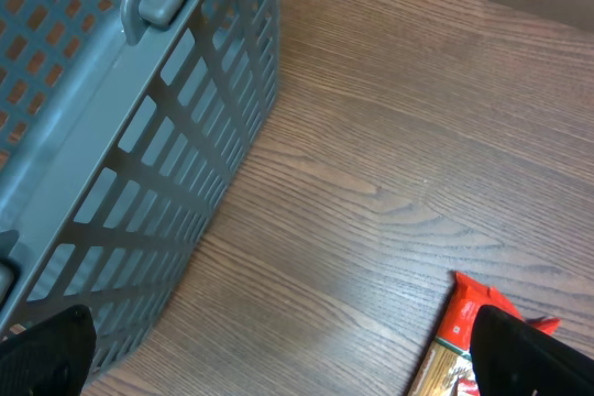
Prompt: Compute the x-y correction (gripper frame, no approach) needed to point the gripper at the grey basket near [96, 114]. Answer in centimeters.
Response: It's 5.9 cm left and 4.6 cm up.

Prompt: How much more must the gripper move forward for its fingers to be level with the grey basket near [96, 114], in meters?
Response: Still 0.046 m.

